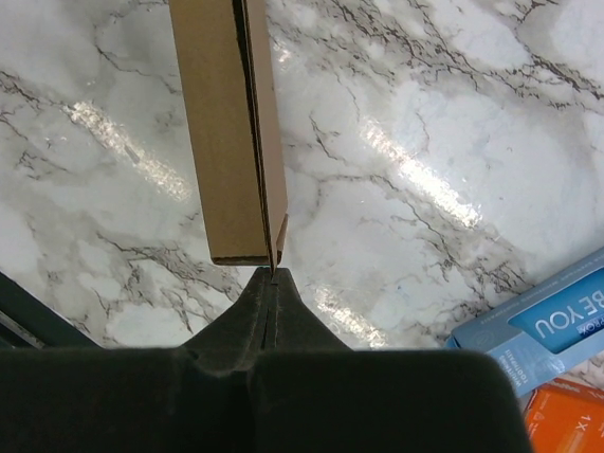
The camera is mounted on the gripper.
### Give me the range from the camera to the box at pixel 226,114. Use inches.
~5.5 in

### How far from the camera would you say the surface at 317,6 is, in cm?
~22.1 cm

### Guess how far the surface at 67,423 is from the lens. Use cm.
~3.0 cm

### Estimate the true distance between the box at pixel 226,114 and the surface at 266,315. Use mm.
~75 mm

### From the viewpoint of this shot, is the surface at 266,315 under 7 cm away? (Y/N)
N

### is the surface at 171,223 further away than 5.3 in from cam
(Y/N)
Y

